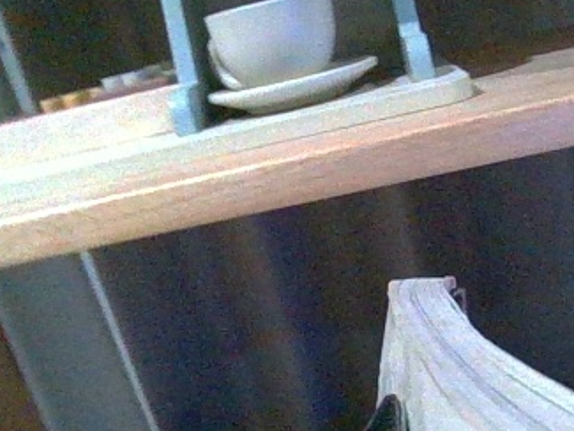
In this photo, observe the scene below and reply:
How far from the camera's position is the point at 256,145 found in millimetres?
288

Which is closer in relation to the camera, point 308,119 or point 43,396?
point 308,119

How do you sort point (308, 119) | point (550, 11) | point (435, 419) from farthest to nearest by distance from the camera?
1. point (550, 11)
2. point (308, 119)
3. point (435, 419)

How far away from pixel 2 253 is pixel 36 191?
0.036 m

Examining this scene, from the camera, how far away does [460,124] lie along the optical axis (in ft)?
0.770

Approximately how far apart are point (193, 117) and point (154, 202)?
6.5 cm

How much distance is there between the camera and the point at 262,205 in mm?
251

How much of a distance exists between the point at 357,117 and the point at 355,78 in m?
0.036

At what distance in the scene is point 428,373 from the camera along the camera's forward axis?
0.266 ft

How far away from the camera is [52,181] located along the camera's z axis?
30.7 cm

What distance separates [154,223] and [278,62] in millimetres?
99

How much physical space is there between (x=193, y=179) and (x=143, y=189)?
0.061 ft

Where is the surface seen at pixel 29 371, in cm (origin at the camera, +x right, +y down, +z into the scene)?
(-24.0, 14.7, 68.1)

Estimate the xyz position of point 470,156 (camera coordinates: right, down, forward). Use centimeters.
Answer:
(6.3, -2.0, 23.7)

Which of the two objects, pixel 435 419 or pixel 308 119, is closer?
pixel 435 419

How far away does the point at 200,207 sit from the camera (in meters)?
0.253

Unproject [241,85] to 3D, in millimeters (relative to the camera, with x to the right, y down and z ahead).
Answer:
(-19, -57, 324)

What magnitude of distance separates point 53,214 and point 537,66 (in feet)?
0.730

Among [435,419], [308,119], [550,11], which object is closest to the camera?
[435,419]

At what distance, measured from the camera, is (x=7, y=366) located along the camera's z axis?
2.020 ft

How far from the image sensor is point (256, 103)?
30.7 cm

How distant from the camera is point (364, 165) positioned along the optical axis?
9.46 inches
